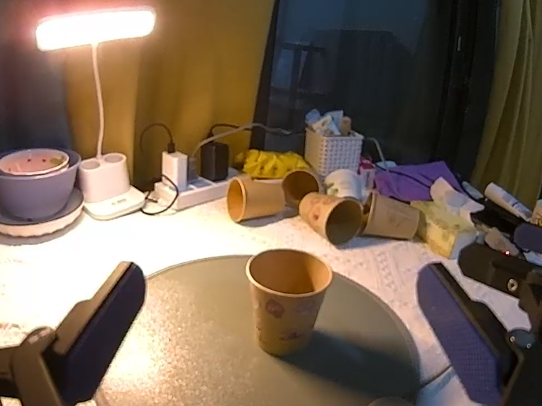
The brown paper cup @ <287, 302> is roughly 2.4in across.
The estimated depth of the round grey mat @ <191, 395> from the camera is 8.7in.
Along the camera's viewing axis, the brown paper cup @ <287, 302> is 9.7in out.
